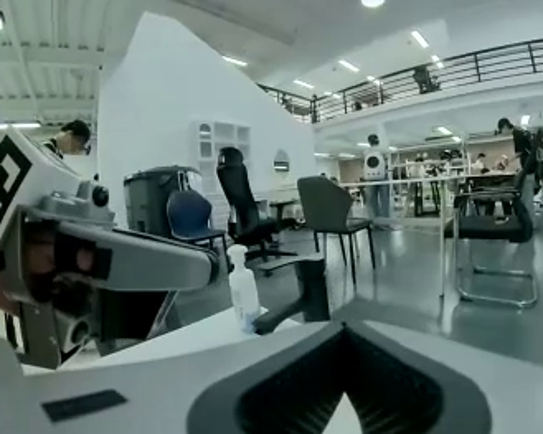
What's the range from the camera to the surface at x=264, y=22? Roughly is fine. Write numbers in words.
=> Six hundred eight centimetres.
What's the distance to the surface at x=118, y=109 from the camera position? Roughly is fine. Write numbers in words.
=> Two hundred seventy-four centimetres.
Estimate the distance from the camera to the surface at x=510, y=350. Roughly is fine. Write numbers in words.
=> Sixty-eight centimetres.
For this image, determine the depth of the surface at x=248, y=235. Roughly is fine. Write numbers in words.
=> Two hundred twenty-seven centimetres.
